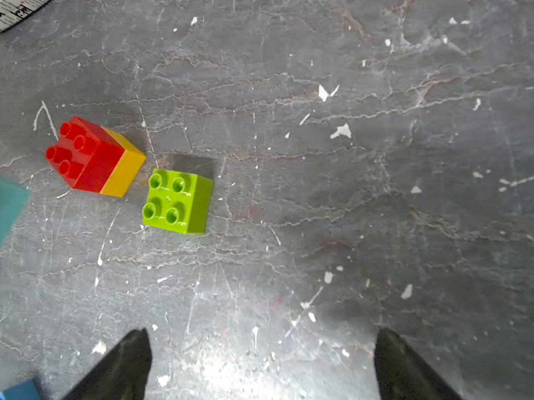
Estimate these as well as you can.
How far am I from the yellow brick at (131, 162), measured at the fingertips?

about 14.9 cm

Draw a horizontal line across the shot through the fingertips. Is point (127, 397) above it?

no

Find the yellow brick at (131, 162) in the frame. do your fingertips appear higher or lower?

lower

